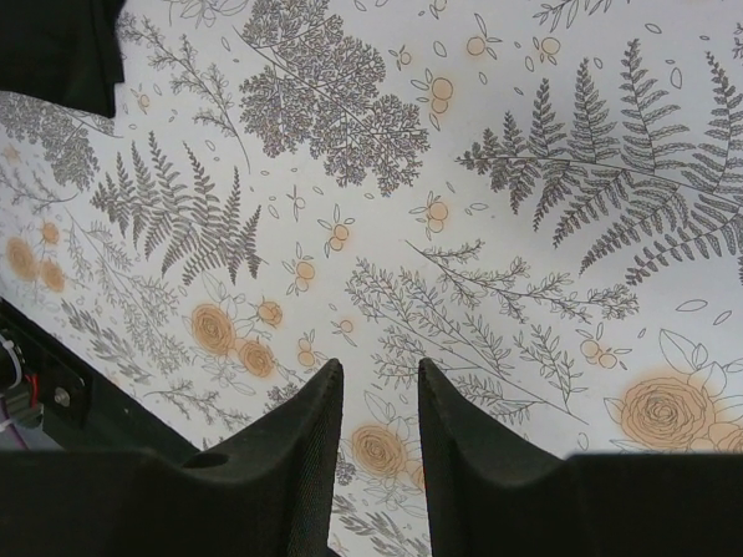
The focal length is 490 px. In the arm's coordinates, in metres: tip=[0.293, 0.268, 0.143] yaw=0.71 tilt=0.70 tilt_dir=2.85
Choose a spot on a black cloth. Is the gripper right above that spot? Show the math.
Black cloth: at (52, 50)
Going straight down, the gripper lands at: (482, 277)
Offset right in the image ≈ -0.281 m
Offset up in the image ≈ 0.128 m
Image right, in the arm's axes = (cos(yaw), sin(yaw)) = (cos(0.71), sin(0.71)) = (0.758, 0.652)
Image up, in the arm's axes = (-sin(yaw), cos(yaw)) = (-0.652, 0.758)
Move = offset right × image right + offset up × image up = -0.281 × (0.758, 0.652) + 0.128 × (-0.652, 0.758) = (-0.296, -0.086) m
Target = tip + move = (0.293, 0.268) + (-0.296, -0.086) = (-0.003, 0.182) m
Distance to move = √((-0.296)² + (-0.086)²) = 0.308 m
Lined up (within 0.02 m)? 0.308 ≥ 0.02, so no
